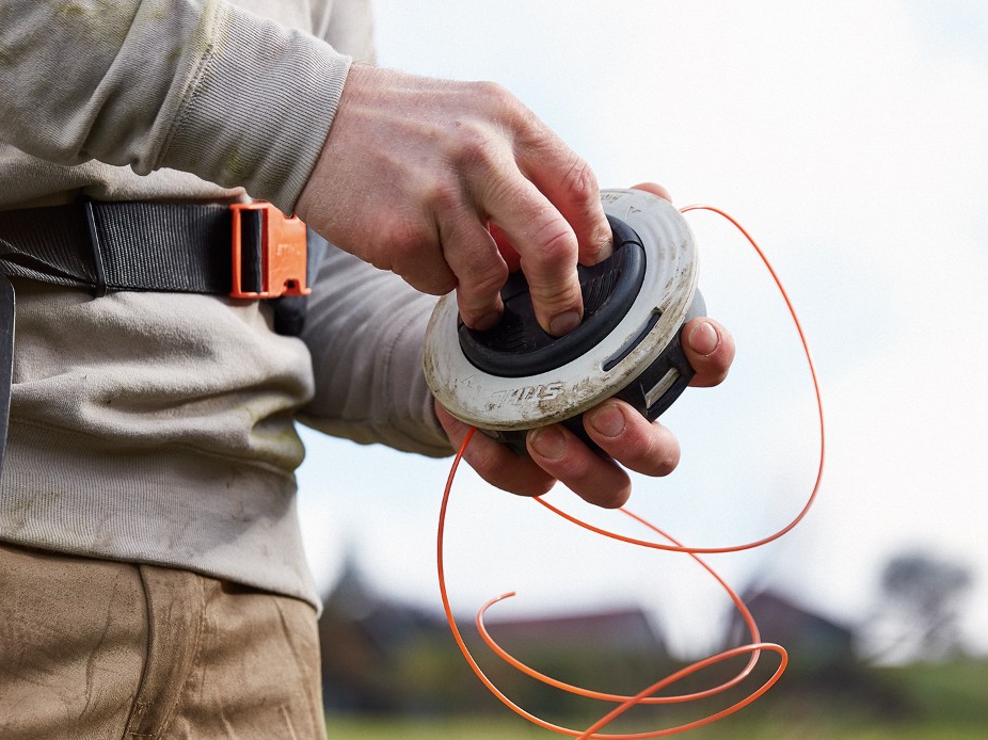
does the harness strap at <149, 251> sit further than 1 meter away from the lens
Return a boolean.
false
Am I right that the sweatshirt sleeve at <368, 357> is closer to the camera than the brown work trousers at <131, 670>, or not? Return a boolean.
false
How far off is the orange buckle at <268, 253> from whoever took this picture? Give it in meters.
Roughly 0.793 meters from the viewpoint.
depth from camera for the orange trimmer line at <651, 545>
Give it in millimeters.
815 millimeters, roughly.
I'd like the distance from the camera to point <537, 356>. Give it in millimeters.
Somewhere near 711 millimeters.
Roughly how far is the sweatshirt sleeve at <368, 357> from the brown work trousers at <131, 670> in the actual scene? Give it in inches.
Looks like 9.2 inches.
